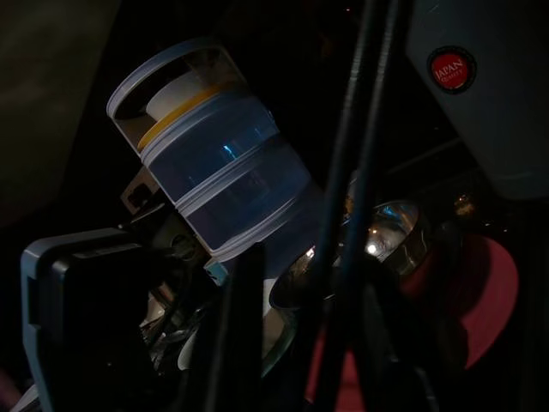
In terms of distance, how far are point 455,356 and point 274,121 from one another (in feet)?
1.54

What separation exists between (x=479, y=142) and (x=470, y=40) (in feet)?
0.34

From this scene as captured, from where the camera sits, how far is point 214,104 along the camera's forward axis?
0.54 meters

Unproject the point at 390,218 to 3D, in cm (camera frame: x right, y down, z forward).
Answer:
(11.5, 1.8, 34.3)

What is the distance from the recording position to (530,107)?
0.30 meters

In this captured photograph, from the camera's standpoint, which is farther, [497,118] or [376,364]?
[497,118]

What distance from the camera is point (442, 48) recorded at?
312 millimetres

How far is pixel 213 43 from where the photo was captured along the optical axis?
577 millimetres

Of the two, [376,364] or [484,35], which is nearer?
[376,364]

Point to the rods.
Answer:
(360,172)

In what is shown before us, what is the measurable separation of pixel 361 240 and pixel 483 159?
0.35 m

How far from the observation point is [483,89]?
1.028 feet

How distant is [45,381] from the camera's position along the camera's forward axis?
14.7 cm

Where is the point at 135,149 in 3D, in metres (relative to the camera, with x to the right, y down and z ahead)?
(-0.240, -0.087, 0.583)

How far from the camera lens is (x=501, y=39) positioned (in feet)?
0.95

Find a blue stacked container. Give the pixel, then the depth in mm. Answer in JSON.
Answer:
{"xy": [223, 188], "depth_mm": 558}

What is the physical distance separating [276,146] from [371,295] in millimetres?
520

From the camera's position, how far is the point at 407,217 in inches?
12.38

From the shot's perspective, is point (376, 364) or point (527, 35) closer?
point (376, 364)
